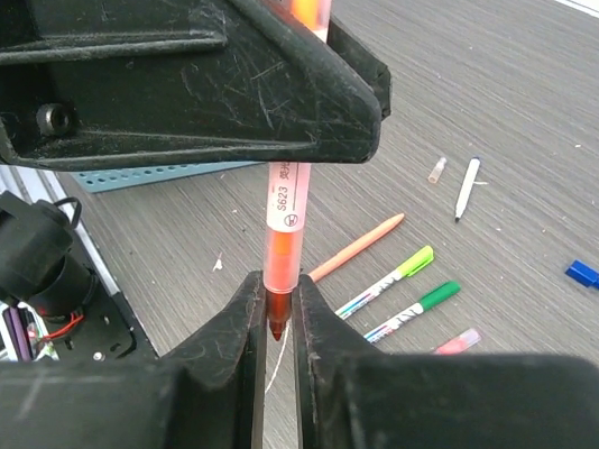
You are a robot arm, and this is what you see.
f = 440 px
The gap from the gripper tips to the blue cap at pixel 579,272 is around 36.7 cm.
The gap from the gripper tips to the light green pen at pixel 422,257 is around 31.2 cm.
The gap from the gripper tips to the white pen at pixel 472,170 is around 39.9 cm.
